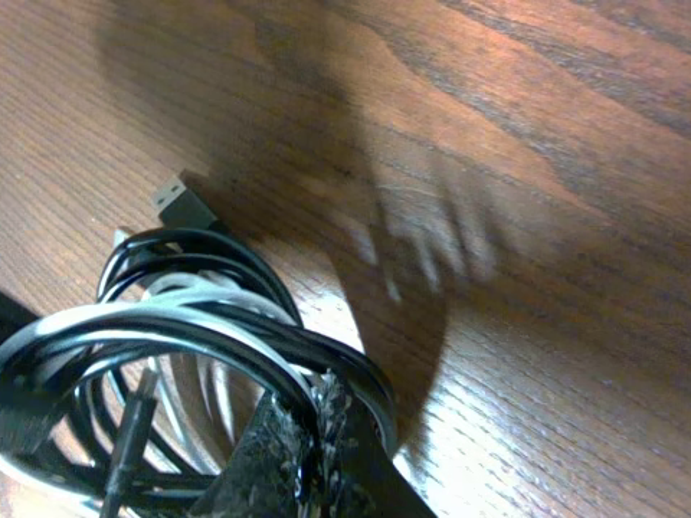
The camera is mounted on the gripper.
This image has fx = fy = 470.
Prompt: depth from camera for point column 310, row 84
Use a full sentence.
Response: The depth of point column 310, row 84 is 13.2 centimetres.

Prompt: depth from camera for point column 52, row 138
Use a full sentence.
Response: The depth of point column 52, row 138 is 17.7 centimetres.

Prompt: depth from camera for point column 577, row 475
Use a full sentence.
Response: The depth of point column 577, row 475 is 11.2 centimetres.

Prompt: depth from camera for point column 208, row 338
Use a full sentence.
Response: The depth of point column 208, row 338 is 8.3 centimetres.

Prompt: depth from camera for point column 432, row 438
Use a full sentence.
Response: The depth of point column 432, row 438 is 12.5 centimetres.

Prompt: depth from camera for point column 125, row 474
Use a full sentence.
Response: The depth of point column 125, row 474 is 10.3 centimetres.

